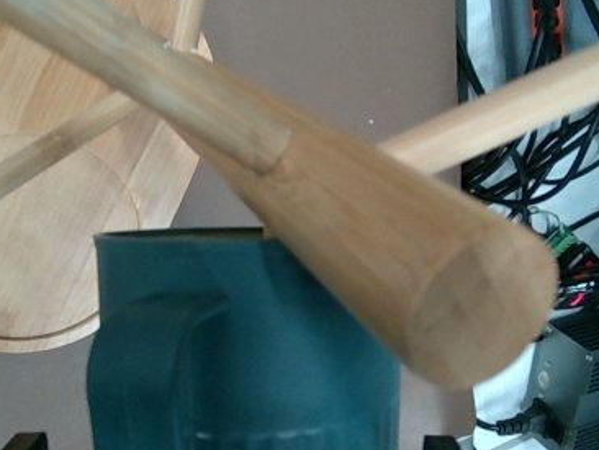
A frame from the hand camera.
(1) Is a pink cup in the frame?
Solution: no
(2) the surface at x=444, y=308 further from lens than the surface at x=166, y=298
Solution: no
